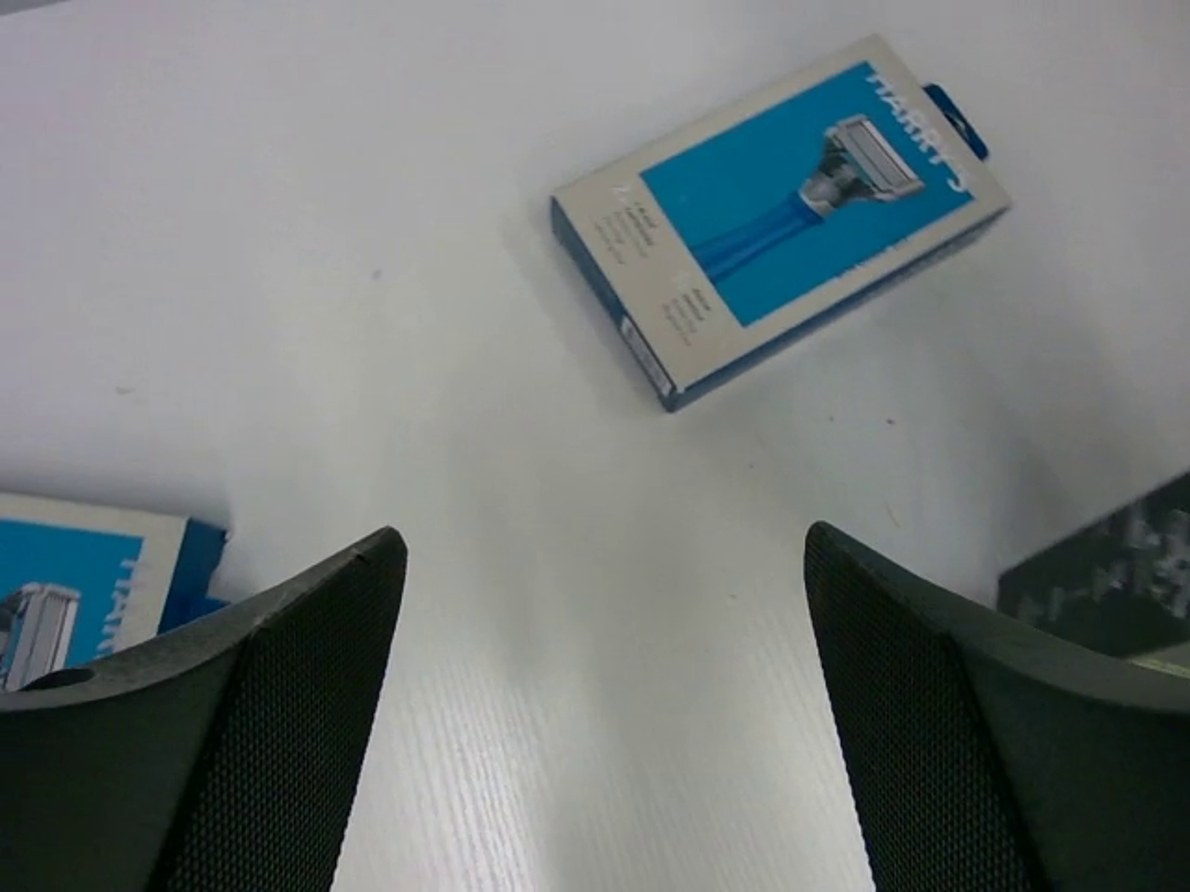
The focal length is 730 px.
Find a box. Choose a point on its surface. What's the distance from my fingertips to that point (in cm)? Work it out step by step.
Where the fingertips would meet: at (597, 539), depth ≈ 14.9 cm
Box: at (757, 222), depth ≈ 33.4 cm
Forward = object depth - fingertip depth = 33.4 - 14.9 = 18.5 cm
Right of the fingertips ≈ 7.2 cm
Down from the fingertips ≈ -12.3 cm
Total distance = √(forward² + right² + down²) = √(18.5² + 7.2² + (-12.3)²) = 23.4 cm
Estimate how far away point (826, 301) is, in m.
0.325
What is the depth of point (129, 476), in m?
0.329
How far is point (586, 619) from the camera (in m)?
0.324
